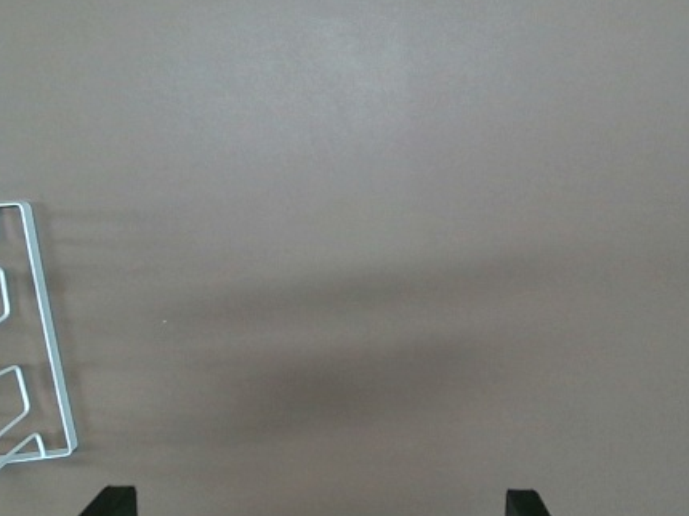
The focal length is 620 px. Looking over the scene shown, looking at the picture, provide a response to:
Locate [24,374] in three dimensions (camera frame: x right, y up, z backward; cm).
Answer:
(-28.4, -10.3, -55.6)

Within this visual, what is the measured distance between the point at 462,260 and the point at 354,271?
93 mm

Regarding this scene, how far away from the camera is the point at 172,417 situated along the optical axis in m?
0.562

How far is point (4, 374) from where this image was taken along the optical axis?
556mm

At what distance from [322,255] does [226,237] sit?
0.083m

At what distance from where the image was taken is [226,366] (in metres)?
0.553

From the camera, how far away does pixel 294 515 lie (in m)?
0.578

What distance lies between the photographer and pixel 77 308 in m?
0.546

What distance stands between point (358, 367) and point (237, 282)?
0.424 feet

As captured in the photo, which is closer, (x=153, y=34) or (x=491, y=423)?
(x=153, y=34)

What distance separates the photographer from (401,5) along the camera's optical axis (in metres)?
0.498

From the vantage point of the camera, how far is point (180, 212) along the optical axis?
1.738 ft

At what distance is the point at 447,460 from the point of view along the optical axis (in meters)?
0.567

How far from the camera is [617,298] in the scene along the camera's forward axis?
21.20 inches

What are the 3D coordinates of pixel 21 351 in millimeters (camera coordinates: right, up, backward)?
(-285, -83, -553)

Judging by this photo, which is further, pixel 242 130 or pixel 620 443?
pixel 620 443

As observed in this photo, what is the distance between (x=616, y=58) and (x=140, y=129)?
1.301 feet

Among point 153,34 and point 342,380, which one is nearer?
point 153,34

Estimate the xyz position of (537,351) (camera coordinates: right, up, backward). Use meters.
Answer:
(0.172, -0.084, -0.547)

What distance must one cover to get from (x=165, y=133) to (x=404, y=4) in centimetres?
22.2

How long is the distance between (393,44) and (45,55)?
28.2cm
